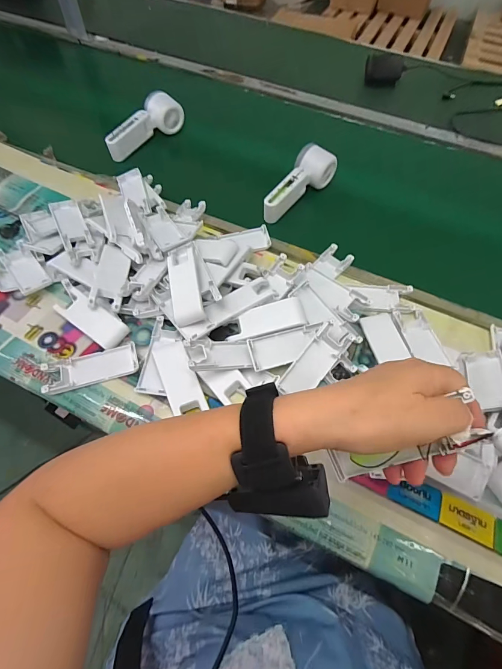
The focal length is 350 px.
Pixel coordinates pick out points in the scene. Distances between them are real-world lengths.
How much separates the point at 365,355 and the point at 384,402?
24.6 centimetres

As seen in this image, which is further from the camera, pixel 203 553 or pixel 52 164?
pixel 52 164

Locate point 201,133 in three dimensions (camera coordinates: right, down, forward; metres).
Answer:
(-0.105, -0.426, 0.731)

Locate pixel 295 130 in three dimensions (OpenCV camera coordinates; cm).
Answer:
(9.7, -44.6, 75.4)

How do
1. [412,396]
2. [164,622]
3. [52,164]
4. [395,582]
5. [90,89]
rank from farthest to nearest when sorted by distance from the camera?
1. [90,89]
2. [52,164]
3. [164,622]
4. [395,582]
5. [412,396]

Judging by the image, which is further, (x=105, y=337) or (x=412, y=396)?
(x=105, y=337)

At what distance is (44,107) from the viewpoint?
789 millimetres

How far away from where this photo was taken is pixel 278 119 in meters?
0.745

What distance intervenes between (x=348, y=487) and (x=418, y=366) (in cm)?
19.3

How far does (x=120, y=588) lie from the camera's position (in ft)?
2.950

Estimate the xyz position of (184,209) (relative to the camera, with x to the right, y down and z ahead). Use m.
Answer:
(-0.105, -0.198, 0.546)

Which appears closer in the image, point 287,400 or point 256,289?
point 287,400

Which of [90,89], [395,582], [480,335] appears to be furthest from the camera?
[90,89]

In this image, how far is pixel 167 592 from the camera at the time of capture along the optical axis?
43.8 centimetres

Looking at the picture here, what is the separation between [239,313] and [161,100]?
1.621 ft

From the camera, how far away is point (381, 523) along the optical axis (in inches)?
13.32

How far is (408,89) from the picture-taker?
2.894 feet

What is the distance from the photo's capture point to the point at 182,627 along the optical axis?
380 millimetres

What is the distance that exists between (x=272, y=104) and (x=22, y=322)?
2.120ft

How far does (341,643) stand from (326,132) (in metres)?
0.849

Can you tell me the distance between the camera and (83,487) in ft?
0.725

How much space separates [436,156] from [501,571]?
2.304ft

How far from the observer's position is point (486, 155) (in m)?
0.682
